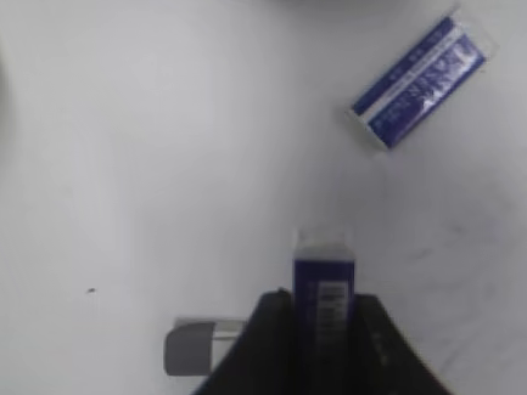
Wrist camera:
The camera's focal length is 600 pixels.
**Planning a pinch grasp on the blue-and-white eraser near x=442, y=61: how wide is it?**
Approximately 1.9 cm.

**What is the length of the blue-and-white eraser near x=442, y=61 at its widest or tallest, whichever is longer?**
It's 4.9 cm long.

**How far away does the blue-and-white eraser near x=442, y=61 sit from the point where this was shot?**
Estimated at 19.1 cm.

